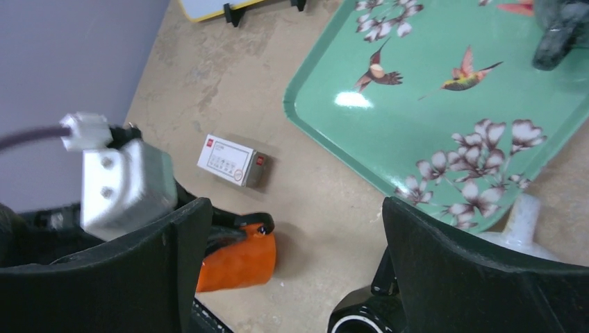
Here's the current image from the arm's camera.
- Is the horizontal gap from the dark grey mug to the right edge bigger than half the image width?
- No.
- To put the dark grey mug at the image centre by sliding the object itself, should it move right or left?
- Left.
- Would panning the wrist camera slightly left bring the green tray seen at (451, 149) nearer the image centre?
- No.
